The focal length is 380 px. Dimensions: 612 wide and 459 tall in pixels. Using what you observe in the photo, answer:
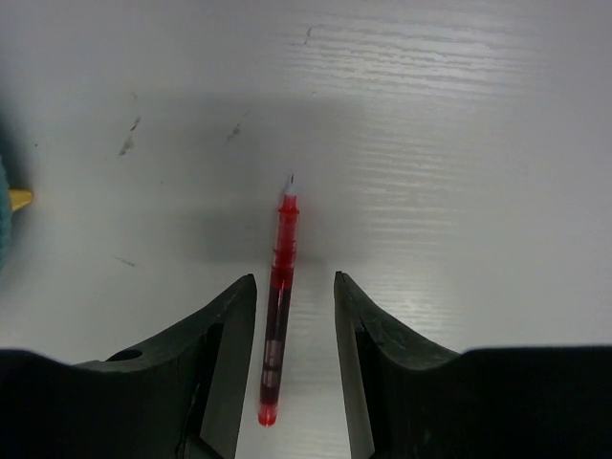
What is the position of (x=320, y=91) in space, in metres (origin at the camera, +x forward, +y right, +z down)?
(0.145, 0.005, -0.054)

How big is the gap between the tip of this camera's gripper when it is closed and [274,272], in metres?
0.018

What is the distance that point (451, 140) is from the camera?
15.0cm

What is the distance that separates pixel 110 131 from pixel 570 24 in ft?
0.589

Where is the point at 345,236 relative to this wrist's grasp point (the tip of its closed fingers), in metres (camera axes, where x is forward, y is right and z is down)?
(0.014, 0.021, -0.017)

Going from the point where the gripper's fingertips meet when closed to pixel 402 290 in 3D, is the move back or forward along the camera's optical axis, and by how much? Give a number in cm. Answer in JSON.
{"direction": "forward", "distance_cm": 2.2}

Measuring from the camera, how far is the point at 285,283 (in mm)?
165

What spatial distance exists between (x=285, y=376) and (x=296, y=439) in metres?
0.041

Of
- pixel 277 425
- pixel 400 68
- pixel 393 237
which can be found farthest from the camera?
pixel 277 425

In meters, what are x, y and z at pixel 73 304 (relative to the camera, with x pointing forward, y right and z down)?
(0.176, -0.110, 0.034)

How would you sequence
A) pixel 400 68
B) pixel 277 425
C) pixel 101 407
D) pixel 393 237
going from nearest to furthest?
pixel 101 407 → pixel 400 68 → pixel 393 237 → pixel 277 425

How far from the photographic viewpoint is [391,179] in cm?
15.5

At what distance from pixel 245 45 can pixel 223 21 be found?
1.1cm

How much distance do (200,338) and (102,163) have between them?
107 millimetres

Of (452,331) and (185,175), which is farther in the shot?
(452,331)

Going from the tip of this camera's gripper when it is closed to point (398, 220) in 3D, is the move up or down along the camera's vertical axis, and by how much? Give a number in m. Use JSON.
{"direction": "up", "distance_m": 0.024}

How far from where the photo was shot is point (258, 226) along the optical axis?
16.3 cm

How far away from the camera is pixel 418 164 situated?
154 millimetres

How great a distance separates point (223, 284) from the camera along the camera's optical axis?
0.562 ft

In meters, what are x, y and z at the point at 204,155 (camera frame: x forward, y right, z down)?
(0.153, -0.042, -0.031)

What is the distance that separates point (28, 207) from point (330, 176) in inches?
5.14

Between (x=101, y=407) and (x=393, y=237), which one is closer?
(x=101, y=407)

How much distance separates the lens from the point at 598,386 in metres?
0.032

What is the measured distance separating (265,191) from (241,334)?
2.52 inches

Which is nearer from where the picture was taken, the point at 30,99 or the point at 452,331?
the point at 30,99

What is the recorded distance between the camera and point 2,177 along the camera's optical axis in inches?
5.44

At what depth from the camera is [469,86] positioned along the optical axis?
0.144 m
